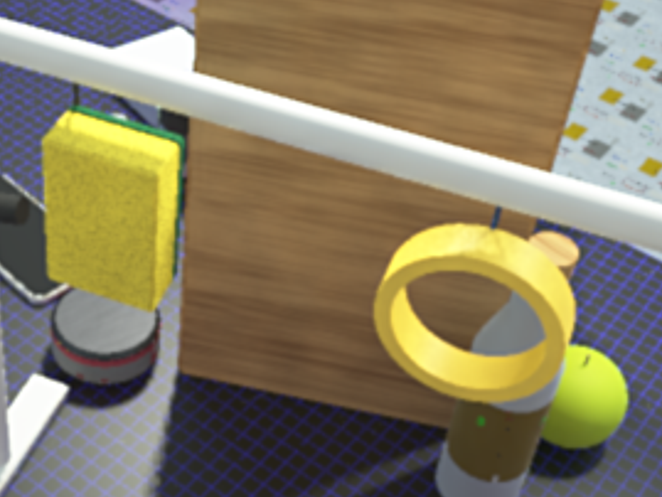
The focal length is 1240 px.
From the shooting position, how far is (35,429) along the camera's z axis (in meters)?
0.882

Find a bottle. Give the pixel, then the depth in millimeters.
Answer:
(500, 429), 827 millimeters

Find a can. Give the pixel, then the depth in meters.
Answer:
(102, 338), 0.925 meters

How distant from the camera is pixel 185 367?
0.951 metres

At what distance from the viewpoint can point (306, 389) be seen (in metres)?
0.946

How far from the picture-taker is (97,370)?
92.1cm
